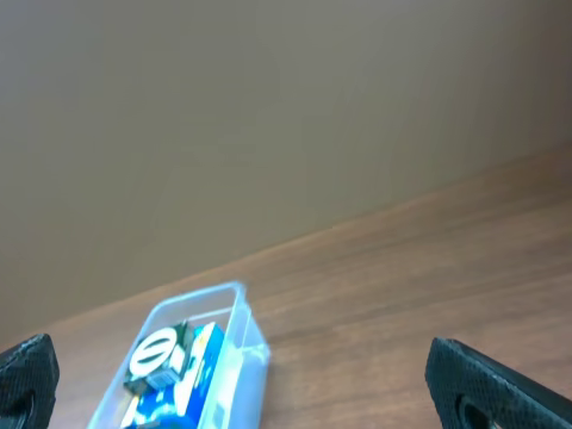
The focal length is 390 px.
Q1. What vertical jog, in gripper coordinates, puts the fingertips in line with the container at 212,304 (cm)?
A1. 22.4 down

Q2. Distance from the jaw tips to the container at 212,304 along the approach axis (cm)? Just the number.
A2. 30.8

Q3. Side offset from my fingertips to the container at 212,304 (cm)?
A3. 5.1 left

